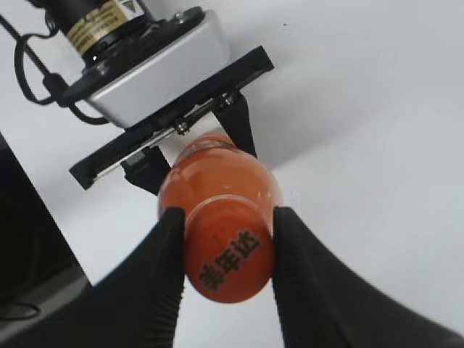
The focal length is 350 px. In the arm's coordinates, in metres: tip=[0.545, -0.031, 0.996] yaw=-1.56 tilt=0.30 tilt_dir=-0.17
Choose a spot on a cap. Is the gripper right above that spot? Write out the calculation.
Cap: pixel (229, 257)
Spot straight below the gripper: (230, 235)
Offset right in the image ≈ -0.001 m
Offset up in the image ≈ -0.002 m
Image right, in the arm's axes = (cos(yaw), sin(yaw)) = (cos(-1.56), sin(-1.56)) = (0.011, -1.000)
Image up, in the arm's axes = (-sin(yaw), cos(yaw)) = (1.000, 0.011)
Move = offset right × image right + offset up × image up = -0.001 × (0.011, -1.000) + (-0.002) × (1.000, 0.011) = (-0.002, 0.001) m
Target = tip + move = (0.545, -0.031) + (-0.002, 0.001) = (0.543, -0.030) m
Length of the move = √((-0.002)² + 0.001²) = 0.002 m
Lined up (within 0.02 m)? 0.002 < 0.02, so yes
